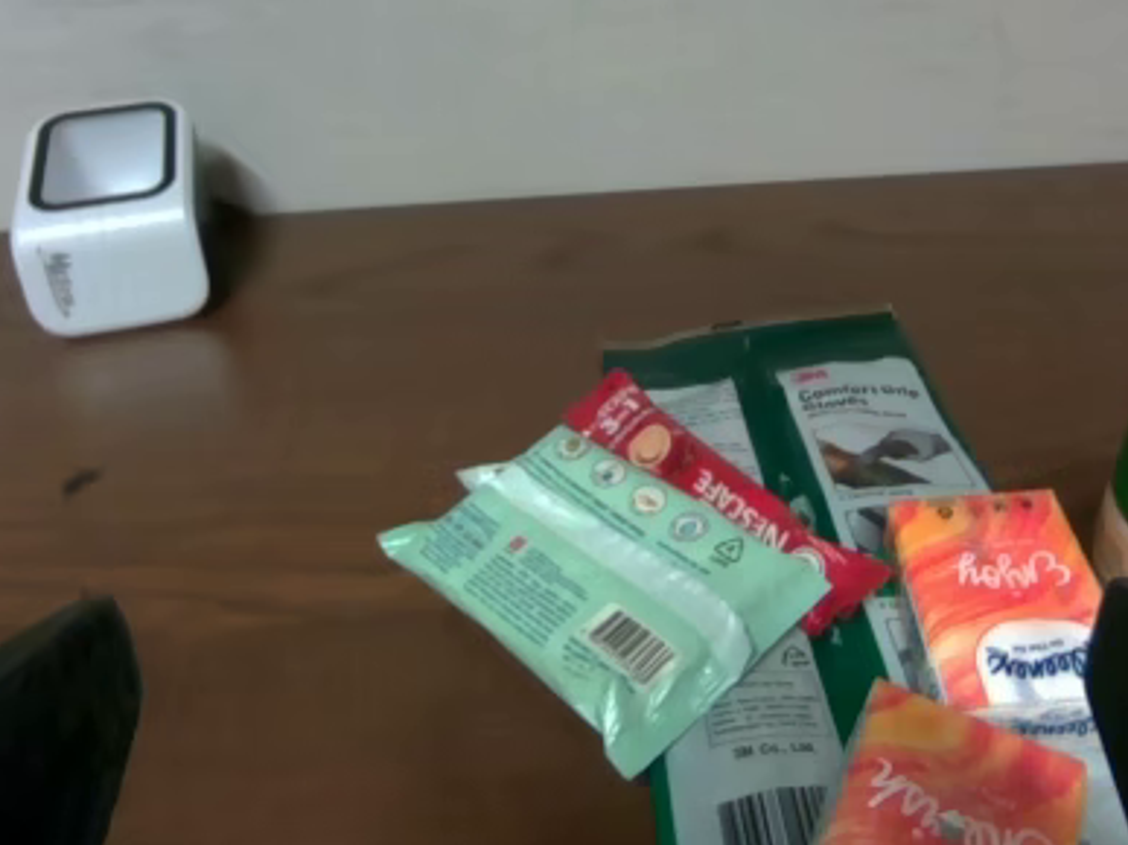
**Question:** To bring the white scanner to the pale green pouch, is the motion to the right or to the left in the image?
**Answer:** right

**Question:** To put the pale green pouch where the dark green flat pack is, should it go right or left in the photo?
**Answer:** right

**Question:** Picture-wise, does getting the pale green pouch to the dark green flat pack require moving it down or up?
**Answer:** up

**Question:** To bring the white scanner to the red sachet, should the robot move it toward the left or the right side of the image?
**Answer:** right

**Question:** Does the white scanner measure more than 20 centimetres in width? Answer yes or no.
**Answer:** no

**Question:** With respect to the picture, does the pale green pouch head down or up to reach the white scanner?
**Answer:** up

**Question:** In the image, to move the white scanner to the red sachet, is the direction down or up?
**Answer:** down

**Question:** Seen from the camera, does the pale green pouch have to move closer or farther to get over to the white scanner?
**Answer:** farther

